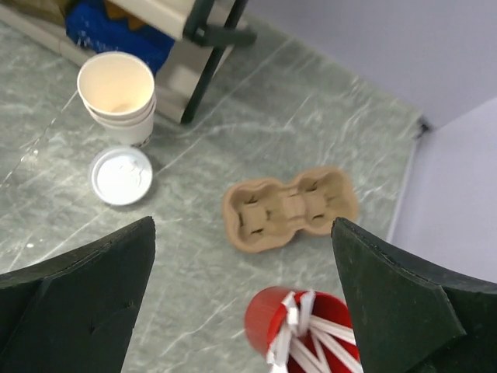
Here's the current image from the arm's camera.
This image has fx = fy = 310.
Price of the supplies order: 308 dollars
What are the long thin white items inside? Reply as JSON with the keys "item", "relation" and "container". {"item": "long thin white items", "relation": "in", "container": "red container"}
How far should the jaws open to grab the round white plastic lid seen at (122, 176)? 9.3 centimetres
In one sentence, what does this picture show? It shows a gripper's view of a grey surface with cups, a lid, a molded tray and a red container on it.
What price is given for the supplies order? 308 dollars
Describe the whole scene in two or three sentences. A grey, marble-patterned surface holds a stack of pale cups, a round white lid, a tan molded tray and a red container of long thin white items. Part of a shelf or rack with a blue item is visible at the top left, and a plain pale wall is on the right. Two dark gripper jaws reach in from the lower edges.
